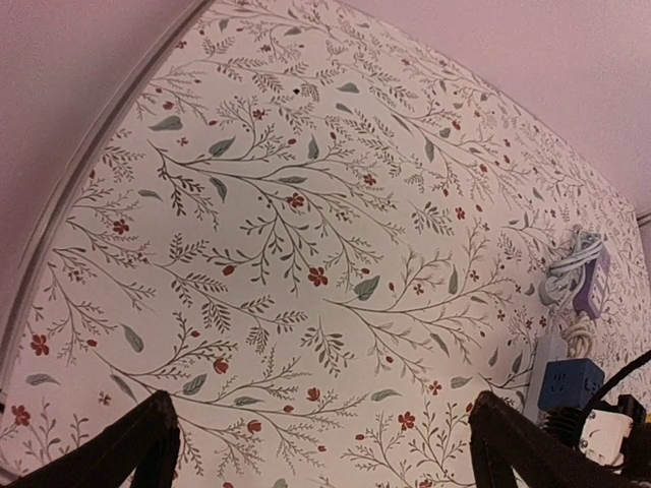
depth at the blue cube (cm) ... 29.4
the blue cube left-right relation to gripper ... right
